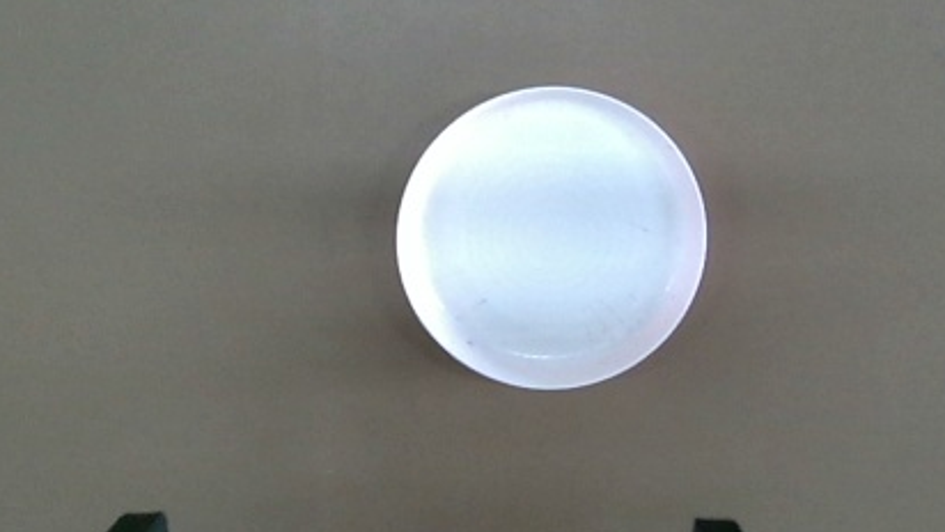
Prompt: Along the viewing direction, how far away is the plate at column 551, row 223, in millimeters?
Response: 544 mm

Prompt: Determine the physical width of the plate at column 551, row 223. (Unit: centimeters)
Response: 18.4 cm

